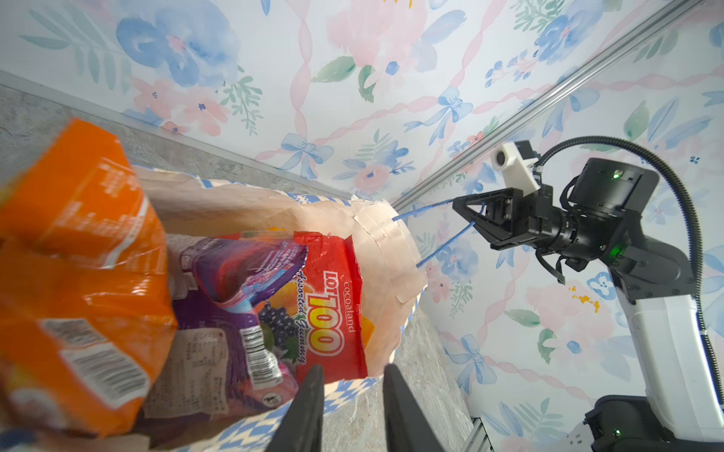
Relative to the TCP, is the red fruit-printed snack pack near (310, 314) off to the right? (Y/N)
N
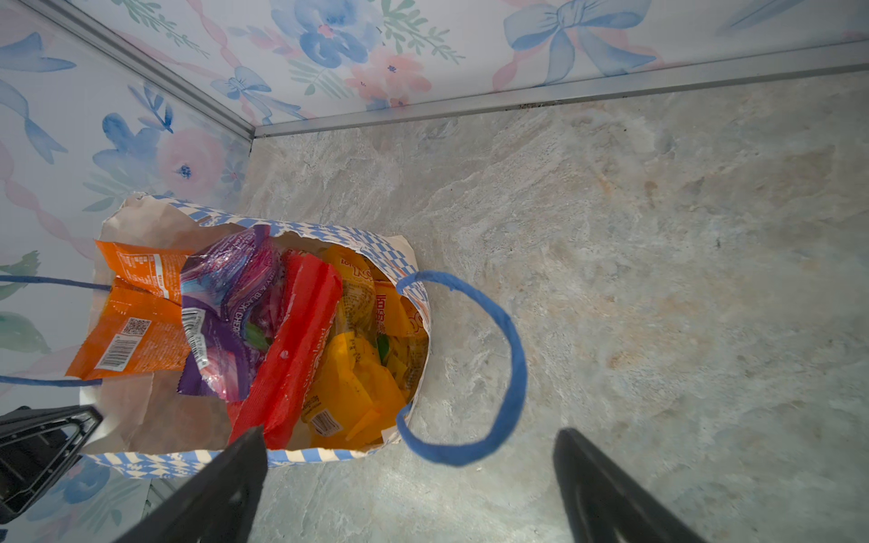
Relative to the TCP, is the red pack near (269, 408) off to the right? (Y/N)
N
